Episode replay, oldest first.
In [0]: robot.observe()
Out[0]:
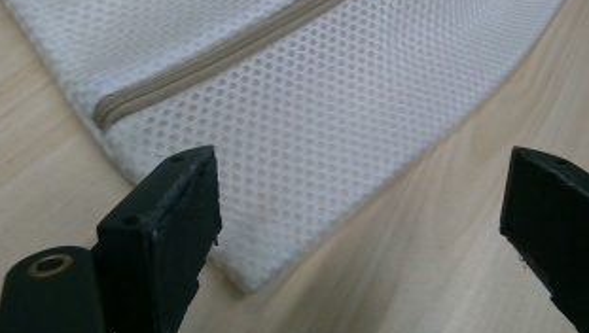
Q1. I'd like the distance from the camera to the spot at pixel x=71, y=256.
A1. 7 cm from the camera.

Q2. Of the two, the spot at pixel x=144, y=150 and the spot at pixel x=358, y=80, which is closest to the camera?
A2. Pretty sure it's the spot at pixel x=144, y=150.

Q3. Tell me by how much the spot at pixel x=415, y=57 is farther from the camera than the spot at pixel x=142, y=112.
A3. I'd say 3 cm.

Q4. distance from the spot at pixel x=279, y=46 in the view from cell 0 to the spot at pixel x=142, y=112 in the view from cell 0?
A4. They're about 6 cm apart.

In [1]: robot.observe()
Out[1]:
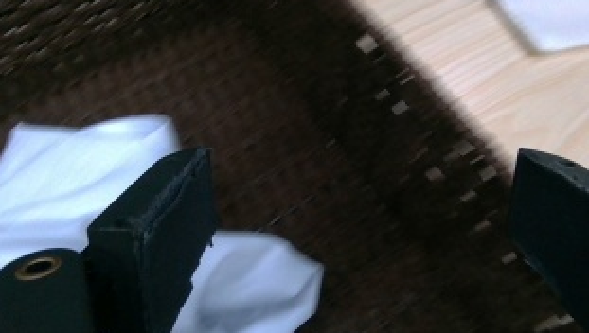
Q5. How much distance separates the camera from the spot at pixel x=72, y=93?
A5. It's 28 cm away.

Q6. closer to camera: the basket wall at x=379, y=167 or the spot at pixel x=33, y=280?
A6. The closer one is the spot at pixel x=33, y=280.

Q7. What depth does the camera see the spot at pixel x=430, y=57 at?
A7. Around 30 cm.

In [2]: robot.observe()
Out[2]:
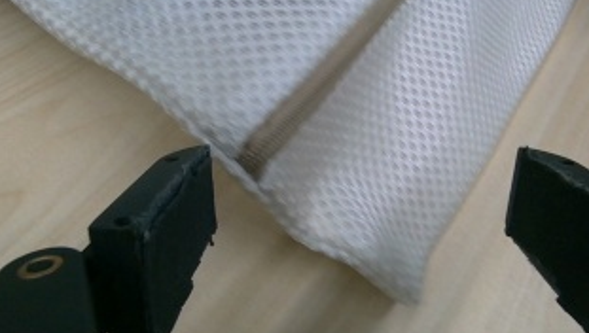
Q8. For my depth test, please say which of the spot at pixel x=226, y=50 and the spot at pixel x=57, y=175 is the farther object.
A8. Farther: the spot at pixel x=57, y=175

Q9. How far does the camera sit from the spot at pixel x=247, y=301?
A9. 13 cm.

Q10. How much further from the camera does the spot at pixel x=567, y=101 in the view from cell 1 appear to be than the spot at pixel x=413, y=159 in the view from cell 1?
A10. The gap is 10 cm.

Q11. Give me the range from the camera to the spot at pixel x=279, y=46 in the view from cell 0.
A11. 17 cm from the camera.

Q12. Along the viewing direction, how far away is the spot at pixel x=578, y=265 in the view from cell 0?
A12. I'd estimate 7 cm.

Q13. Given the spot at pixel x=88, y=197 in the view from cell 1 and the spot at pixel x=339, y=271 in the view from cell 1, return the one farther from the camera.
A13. The spot at pixel x=339, y=271 in the view from cell 1 is deeper.

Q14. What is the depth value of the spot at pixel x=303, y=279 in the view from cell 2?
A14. About 13 cm.

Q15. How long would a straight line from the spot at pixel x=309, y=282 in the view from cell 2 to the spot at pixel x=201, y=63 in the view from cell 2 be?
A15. Looks like 7 cm.

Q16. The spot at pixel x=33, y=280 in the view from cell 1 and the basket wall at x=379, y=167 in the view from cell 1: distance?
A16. approx 17 cm

